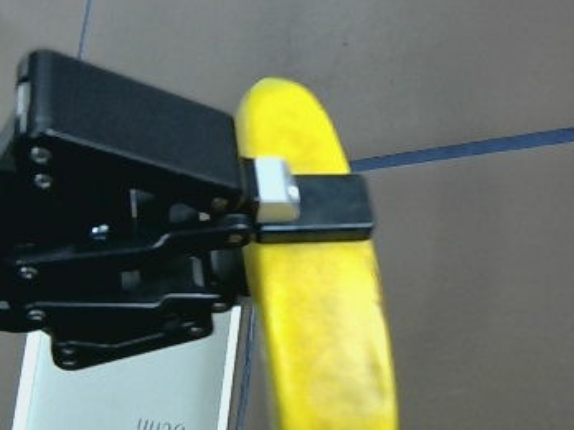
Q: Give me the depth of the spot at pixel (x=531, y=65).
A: Roughly 20.1 inches
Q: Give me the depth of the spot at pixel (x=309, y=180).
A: Roughly 9.3 inches
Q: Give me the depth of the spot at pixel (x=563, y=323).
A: Roughly 17.8 inches
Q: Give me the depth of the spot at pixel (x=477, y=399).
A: Roughly 19.1 inches
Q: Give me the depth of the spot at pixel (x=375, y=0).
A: Roughly 25.0 inches
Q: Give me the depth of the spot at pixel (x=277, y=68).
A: Roughly 28.0 inches
